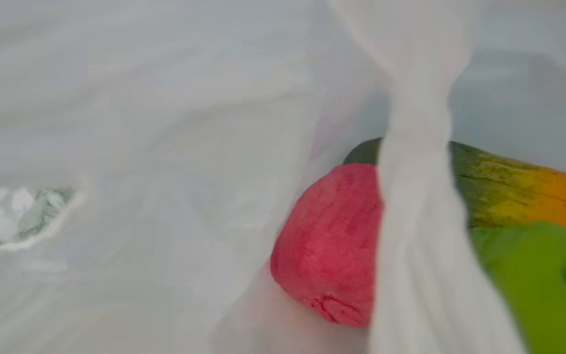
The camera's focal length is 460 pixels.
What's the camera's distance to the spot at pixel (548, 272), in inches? 8 inches
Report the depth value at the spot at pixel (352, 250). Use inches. 8 inches
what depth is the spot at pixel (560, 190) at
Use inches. 10 inches
